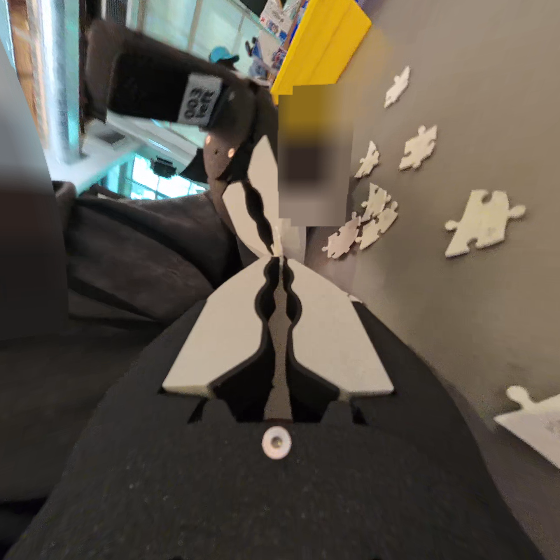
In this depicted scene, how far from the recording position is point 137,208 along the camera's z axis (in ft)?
1.151

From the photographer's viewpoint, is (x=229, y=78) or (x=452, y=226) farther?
(x=229, y=78)

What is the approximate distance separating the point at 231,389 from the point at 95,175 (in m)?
4.441

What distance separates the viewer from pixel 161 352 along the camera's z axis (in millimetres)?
72

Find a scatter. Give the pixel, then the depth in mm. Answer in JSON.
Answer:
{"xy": [484, 222], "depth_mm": 125}

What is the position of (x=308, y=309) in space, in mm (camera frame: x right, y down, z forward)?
(11, 11, 90)

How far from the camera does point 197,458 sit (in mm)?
47

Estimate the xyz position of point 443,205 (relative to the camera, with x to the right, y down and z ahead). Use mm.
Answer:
(107, -49, 154)

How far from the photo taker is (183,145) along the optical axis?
14.860ft

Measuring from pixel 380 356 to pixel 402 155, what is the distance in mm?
208

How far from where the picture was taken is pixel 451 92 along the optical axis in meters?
0.184

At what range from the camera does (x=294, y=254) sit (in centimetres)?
15.3

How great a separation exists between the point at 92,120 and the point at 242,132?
536.5 centimetres

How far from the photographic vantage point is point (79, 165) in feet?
10.756

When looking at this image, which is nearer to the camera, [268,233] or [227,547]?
[227,547]

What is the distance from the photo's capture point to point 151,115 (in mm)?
163

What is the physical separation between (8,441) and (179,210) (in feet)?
1.055
